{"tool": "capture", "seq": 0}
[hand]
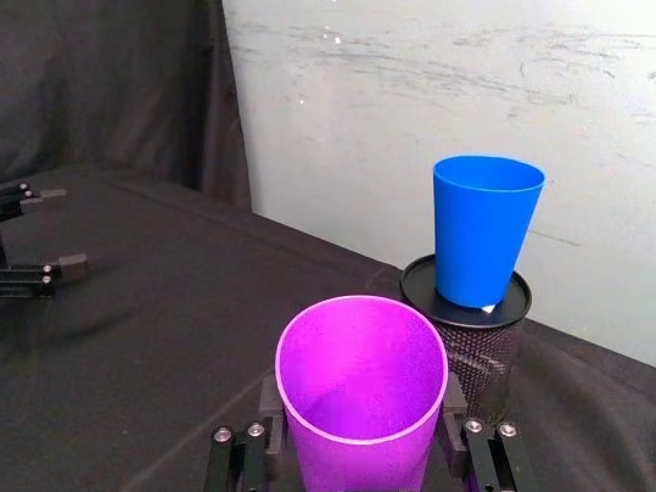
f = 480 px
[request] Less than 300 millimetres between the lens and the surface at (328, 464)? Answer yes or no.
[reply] yes
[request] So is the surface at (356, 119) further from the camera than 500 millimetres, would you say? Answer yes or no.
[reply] yes
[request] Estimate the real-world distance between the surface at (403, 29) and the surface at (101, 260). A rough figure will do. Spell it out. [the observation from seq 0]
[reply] five hundred ten millimetres
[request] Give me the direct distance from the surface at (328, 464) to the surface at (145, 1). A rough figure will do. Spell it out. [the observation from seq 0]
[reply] eight hundred twenty-eight millimetres
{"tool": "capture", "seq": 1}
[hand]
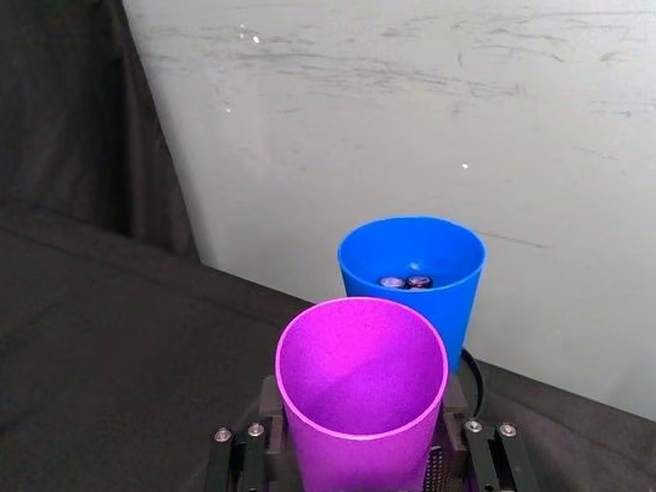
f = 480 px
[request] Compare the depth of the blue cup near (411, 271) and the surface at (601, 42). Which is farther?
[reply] the surface at (601, 42)
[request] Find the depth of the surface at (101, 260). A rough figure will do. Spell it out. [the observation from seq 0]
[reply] five hundred thirty-one millimetres
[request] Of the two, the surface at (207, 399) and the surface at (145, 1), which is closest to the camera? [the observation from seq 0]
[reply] the surface at (207, 399)
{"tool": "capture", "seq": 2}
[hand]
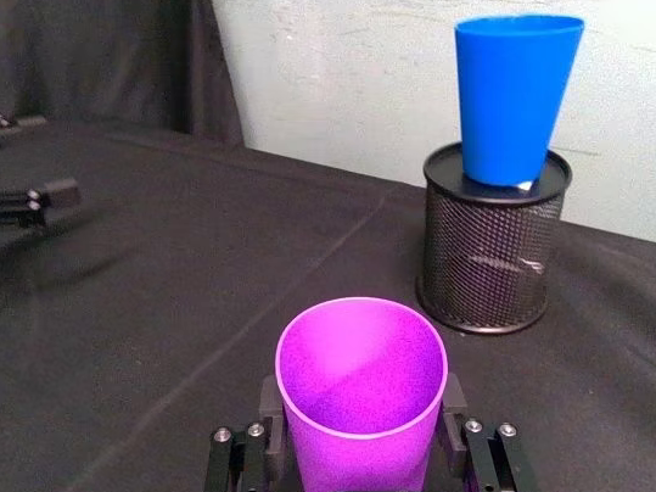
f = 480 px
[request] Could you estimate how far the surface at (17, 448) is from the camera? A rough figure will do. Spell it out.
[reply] two hundred sixty-three millimetres
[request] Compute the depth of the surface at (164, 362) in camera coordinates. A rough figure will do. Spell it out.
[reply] three hundred seven millimetres
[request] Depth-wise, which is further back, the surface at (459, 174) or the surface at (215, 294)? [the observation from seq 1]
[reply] the surface at (459, 174)
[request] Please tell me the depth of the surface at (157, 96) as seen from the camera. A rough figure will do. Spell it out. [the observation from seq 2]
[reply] eight hundred forty-one millimetres
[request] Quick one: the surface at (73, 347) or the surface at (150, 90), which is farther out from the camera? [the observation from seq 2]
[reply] the surface at (150, 90)
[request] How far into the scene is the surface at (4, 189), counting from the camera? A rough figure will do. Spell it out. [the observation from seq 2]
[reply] five hundred forty-seven millimetres
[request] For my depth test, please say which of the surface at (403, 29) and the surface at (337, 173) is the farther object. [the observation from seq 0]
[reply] the surface at (337, 173)
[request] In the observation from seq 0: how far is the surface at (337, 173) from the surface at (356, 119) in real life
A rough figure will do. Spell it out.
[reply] one hundred fifteen millimetres
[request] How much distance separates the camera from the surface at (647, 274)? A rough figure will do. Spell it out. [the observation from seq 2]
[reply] three hundred thirty-six millimetres
